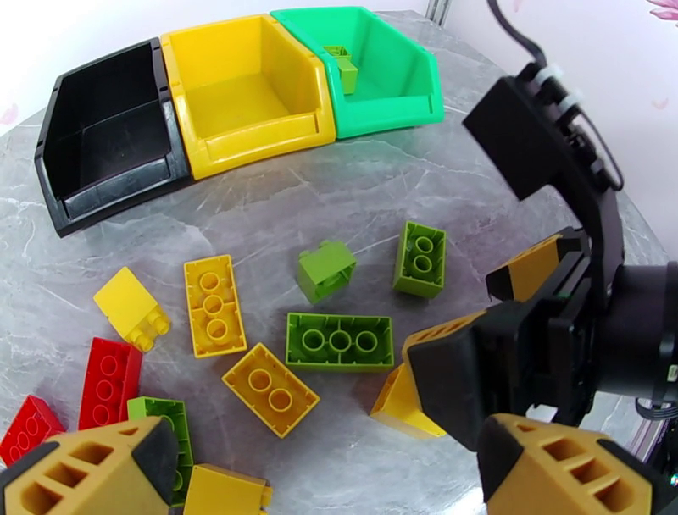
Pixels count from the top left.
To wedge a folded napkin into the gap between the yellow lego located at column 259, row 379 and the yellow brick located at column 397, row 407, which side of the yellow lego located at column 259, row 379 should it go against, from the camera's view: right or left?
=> right
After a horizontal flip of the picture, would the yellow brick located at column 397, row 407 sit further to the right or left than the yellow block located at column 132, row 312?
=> left
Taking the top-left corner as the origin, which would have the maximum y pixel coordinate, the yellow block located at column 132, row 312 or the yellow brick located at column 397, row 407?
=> the yellow brick
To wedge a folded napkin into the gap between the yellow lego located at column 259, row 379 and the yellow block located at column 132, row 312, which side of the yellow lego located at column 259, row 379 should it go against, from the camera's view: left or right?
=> left
